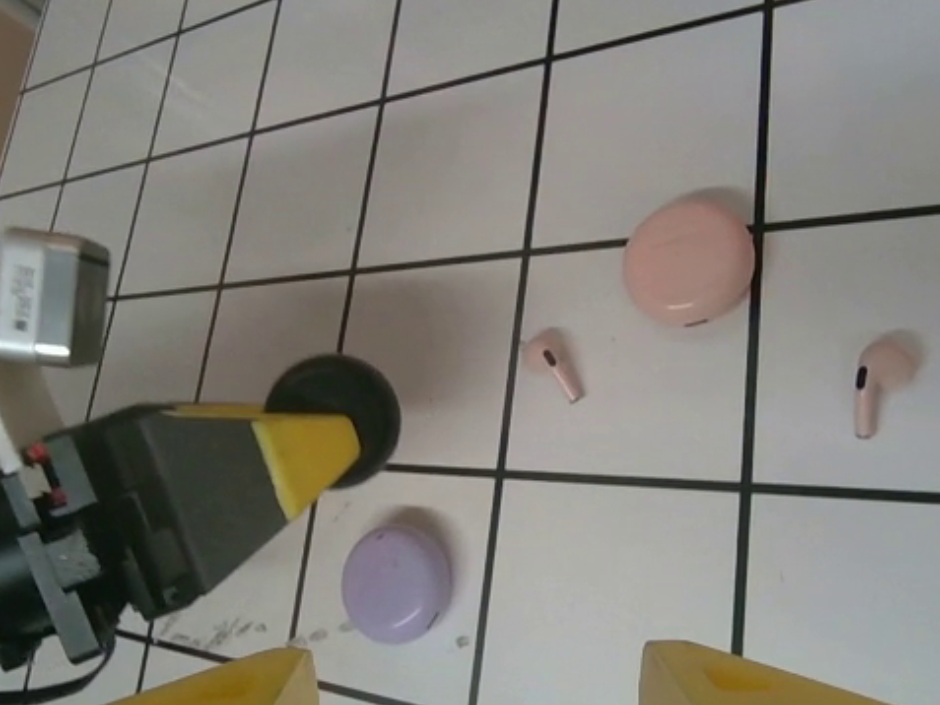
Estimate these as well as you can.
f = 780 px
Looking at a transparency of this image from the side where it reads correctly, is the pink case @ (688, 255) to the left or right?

right

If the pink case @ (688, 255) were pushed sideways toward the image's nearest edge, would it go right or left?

right

